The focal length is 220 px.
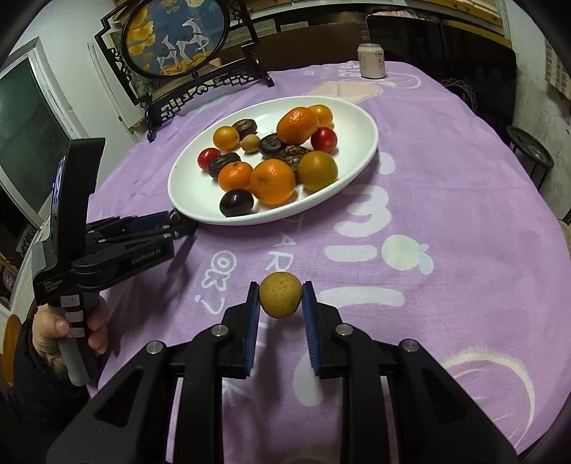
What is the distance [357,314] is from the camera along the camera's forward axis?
133mm

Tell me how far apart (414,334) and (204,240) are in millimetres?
199

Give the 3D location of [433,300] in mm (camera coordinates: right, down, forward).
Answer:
(102, 46, 118)

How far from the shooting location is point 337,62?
0.880 metres

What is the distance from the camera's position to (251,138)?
0.256 meters

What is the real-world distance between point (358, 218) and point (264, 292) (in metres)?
0.107

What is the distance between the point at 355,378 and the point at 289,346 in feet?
0.292

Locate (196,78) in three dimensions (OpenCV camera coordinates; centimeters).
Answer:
(-24.5, -43.7, 47.3)

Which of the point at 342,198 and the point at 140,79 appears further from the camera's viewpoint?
the point at 140,79

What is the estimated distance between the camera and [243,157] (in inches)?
10.64

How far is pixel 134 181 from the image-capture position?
35.5cm

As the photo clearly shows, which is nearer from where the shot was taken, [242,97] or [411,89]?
[411,89]

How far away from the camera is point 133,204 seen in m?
0.298

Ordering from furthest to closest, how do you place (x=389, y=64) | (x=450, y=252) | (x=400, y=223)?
1. (x=389, y=64)
2. (x=400, y=223)
3. (x=450, y=252)

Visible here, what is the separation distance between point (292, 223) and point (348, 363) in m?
0.143

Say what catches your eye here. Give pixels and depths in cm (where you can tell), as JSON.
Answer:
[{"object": "tan longan", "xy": [281, 294], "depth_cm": 10.9}, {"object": "plate", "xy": [193, 193], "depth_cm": 24.2}, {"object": "framed round deer screen", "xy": [175, 36]}]

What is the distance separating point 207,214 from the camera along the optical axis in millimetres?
210

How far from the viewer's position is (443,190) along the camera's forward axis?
165 mm
